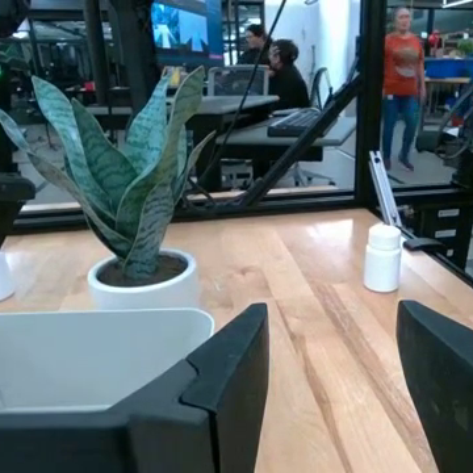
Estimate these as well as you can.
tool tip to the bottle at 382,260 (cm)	38.1
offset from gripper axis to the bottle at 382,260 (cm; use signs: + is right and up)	(9.2, -12.9)
